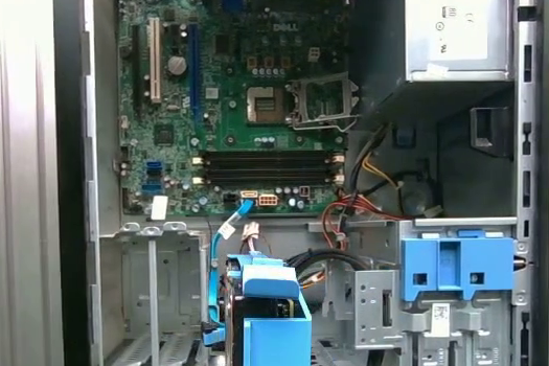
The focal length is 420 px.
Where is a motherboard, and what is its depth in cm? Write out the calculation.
Position in the image: (237, 89)
Endpoints: (121, 100), (354, 104)
Span in the image = sqrt((354 - 121)**2 + (104 - 100)**2) = 233 px
Real span ~ 24.6 cm
Distance from the camera = focal length * real span / span in the image = 420 * 24.6 / 233 = 44.3 cm
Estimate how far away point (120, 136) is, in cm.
44.6
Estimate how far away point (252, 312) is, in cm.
12.6
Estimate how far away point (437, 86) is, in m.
0.32
